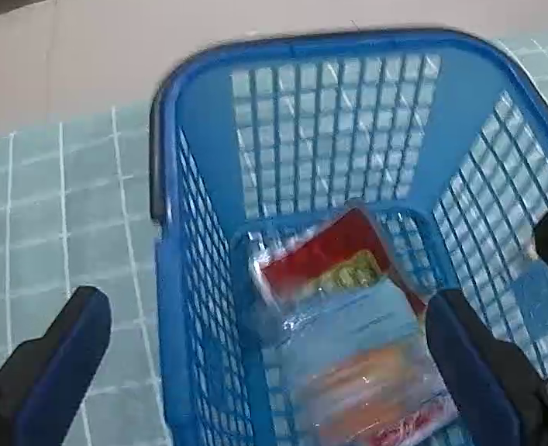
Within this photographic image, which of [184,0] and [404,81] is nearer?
[404,81]

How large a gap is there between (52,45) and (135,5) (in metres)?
0.253

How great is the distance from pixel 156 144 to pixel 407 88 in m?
0.135

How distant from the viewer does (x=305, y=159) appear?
0.267m

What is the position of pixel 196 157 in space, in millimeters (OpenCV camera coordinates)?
(-38, -32, 228)

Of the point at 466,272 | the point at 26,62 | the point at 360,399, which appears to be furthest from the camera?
the point at 26,62

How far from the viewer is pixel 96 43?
1.076 metres

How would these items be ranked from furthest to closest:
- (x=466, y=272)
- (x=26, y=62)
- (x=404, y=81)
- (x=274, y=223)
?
(x=26, y=62)
(x=274, y=223)
(x=466, y=272)
(x=404, y=81)

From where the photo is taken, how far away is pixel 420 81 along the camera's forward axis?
0.759 feet

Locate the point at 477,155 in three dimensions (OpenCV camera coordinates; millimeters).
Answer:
(112, -35, 243)

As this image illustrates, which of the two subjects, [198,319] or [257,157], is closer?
[198,319]

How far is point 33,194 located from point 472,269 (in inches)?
11.83

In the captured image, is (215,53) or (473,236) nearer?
(215,53)

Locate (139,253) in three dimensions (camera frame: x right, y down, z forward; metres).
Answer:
(-0.085, 0.020, 0.295)

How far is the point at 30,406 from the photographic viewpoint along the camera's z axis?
0.232 feet

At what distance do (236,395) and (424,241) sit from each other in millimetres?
158

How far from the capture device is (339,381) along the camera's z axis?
0.670 feet

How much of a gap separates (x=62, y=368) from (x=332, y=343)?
14.6cm

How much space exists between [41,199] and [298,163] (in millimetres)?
189

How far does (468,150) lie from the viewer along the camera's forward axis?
0.248 meters

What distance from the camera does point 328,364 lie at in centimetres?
20.7

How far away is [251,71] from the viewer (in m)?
0.214

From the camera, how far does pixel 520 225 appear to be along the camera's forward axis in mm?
215
